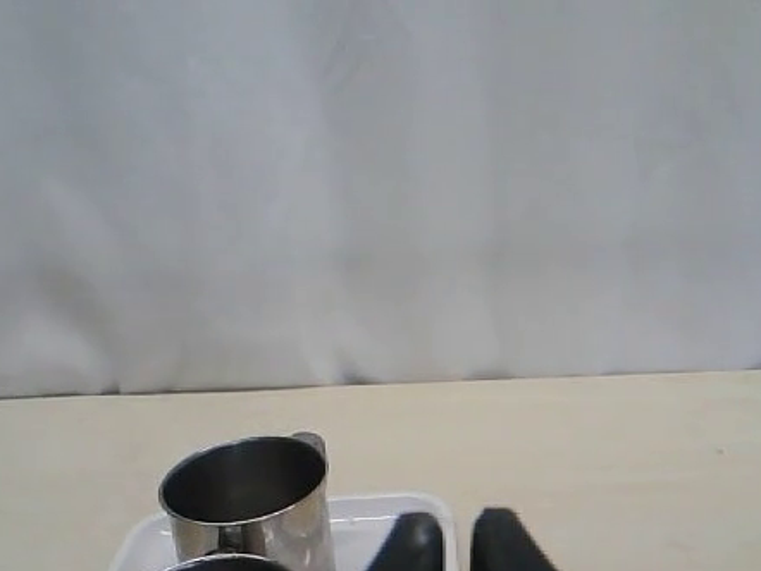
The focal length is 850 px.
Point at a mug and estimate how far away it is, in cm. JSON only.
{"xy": [250, 494], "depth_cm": 47.6}
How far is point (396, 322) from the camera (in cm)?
69.7
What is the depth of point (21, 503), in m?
0.576
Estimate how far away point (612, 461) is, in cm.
59.1
